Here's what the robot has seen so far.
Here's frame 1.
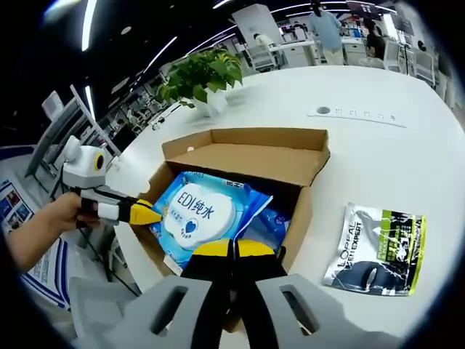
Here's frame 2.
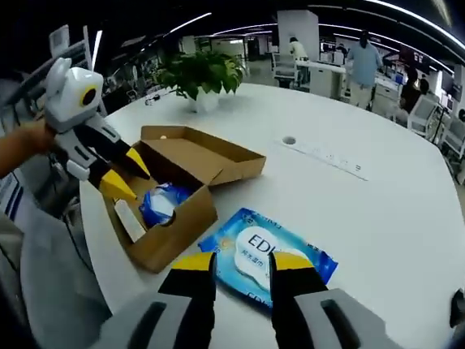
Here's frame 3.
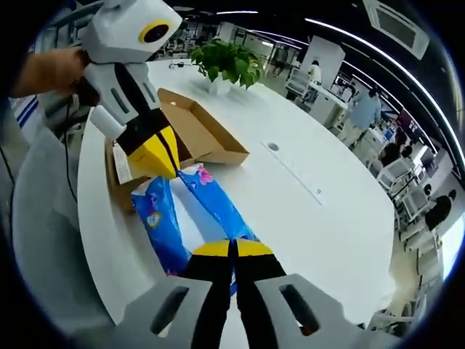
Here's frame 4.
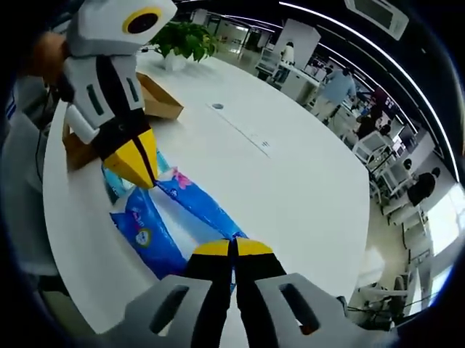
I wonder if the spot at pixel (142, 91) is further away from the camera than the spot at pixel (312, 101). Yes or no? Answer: No.
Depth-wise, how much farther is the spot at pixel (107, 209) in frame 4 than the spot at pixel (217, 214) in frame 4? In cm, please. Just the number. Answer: 6.9
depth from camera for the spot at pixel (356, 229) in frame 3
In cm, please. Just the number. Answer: 35.1
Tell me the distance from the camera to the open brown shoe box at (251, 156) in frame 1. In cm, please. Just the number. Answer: 25.5
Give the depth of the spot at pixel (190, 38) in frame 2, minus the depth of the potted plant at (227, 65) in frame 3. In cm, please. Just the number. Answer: 415.7
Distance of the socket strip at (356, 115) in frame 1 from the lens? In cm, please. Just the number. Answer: 27.5
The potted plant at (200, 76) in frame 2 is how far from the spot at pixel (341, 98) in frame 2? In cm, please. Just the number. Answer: 296.7
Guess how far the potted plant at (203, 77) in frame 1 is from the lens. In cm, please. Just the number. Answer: 48.6
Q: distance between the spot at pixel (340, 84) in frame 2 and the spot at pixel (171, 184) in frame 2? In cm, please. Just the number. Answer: 346.4
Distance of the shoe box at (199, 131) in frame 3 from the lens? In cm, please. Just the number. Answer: 40.8
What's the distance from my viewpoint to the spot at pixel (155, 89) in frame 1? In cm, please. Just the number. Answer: 504.9
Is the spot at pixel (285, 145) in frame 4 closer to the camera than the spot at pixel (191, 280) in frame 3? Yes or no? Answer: No.
